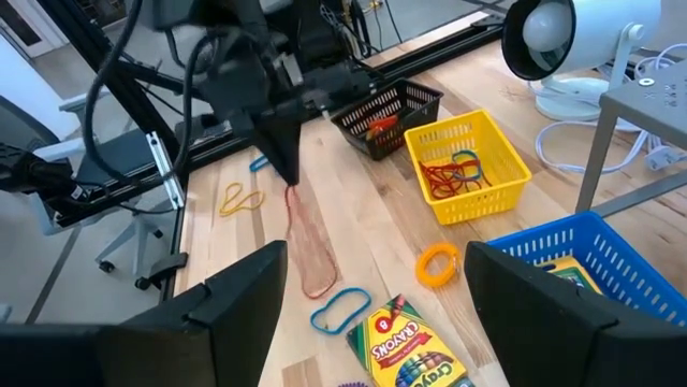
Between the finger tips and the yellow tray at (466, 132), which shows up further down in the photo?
the finger tips
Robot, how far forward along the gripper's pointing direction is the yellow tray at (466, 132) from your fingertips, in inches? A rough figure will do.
16 in
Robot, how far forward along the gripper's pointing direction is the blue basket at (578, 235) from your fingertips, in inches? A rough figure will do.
8 in
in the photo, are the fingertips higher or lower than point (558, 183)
lower
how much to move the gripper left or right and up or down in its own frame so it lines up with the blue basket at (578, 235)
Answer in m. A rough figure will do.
right: 0.21 m, then down: 0.09 m
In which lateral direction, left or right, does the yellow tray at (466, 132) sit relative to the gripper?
right
